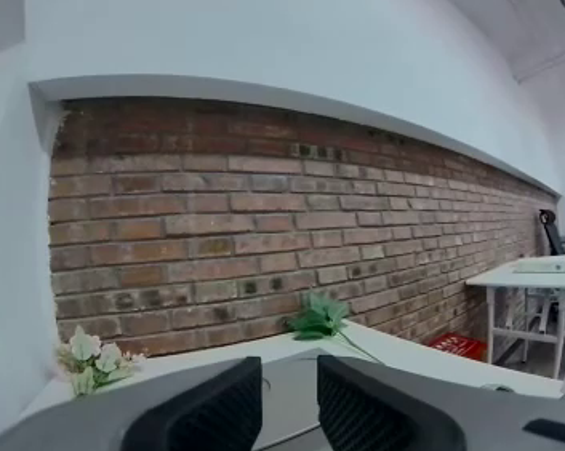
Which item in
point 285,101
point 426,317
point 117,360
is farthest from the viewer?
point 426,317

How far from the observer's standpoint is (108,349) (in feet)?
1.302

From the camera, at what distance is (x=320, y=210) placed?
30.03 inches

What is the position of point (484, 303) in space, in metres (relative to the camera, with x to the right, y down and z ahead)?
(1.209, 0.453, 1.139)

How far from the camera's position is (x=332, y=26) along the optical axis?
707mm

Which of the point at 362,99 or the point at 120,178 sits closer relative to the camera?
the point at 120,178

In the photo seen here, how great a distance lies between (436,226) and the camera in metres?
1.003

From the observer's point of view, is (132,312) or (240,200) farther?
(240,200)

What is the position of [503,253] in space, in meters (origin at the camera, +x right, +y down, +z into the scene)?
(1.566, 0.180, 1.334)

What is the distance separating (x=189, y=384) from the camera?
7.6 centimetres

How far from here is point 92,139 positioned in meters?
0.525

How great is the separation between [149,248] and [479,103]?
186.9 cm

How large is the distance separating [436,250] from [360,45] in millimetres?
909

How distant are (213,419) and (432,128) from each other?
3.678ft

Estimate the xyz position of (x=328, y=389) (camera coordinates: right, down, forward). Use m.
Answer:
(0.020, 0.072, 0.092)

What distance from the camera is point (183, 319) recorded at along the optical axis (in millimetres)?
556

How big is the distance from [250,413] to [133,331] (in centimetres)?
56.8

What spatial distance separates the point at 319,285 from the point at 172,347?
0.451 meters

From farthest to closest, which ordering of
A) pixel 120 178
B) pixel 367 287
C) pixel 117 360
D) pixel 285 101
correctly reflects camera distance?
pixel 367 287 → pixel 285 101 → pixel 120 178 → pixel 117 360

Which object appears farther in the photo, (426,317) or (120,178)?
(426,317)

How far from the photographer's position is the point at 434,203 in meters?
1.021

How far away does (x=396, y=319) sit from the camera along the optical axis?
0.830 meters

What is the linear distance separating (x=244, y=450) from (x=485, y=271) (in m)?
1.677
